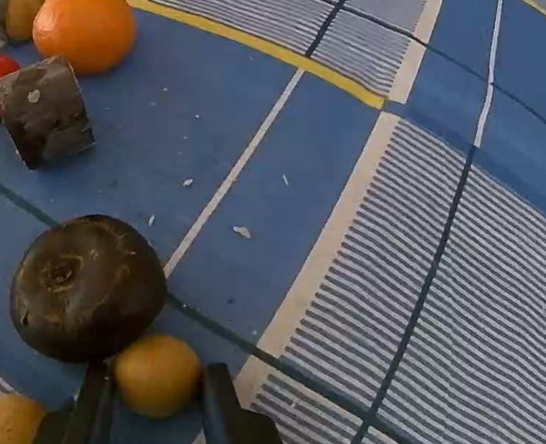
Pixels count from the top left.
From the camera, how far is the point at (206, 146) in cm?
I'd say 15.4cm.
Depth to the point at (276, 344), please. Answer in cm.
About 12.8cm.
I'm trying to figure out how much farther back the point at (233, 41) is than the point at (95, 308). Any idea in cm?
Close to 7.3cm.
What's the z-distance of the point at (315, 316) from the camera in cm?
It's roughly 13.3cm from the lens.
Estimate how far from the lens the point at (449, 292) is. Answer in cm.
14.2cm from the camera.
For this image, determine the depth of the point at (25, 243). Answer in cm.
Somewhere near 13.1cm.
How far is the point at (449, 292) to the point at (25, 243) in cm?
Best guess: 14.2cm.
